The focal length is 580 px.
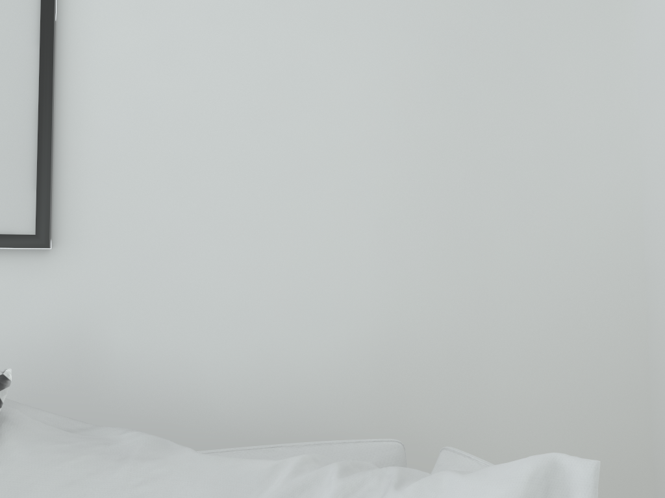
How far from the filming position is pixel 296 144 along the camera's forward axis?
1004 millimetres

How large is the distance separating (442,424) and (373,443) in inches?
12.7

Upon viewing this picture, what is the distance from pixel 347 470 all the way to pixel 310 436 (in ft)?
1.58

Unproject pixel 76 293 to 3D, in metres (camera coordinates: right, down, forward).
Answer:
(-0.39, 0.07, 0.88)

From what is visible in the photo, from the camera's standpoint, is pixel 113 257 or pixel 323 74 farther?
pixel 323 74

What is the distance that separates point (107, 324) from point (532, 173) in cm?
84

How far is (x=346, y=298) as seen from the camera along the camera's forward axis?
3.33ft

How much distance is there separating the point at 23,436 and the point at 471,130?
2.95ft

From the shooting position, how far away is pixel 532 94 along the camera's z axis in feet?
3.82

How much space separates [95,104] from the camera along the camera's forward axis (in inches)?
35.7

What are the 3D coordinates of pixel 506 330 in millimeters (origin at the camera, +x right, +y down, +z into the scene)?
(335, 157, 1111)

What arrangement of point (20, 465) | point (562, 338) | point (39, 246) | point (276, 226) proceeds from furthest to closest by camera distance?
point (562, 338)
point (276, 226)
point (39, 246)
point (20, 465)

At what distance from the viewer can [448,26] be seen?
1.11m

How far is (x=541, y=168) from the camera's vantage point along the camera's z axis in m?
1.16

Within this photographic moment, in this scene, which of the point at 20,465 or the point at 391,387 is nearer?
the point at 20,465

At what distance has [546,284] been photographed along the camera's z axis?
115 centimetres

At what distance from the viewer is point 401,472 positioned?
19.3 inches

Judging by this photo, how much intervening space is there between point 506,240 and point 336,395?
1.47 feet

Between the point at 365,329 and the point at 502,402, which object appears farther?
the point at 502,402

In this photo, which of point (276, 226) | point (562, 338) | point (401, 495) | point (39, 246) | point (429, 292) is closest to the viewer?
point (401, 495)

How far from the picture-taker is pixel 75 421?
59 centimetres

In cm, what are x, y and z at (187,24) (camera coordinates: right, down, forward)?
(-24, -37, 96)

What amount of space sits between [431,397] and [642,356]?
496 mm
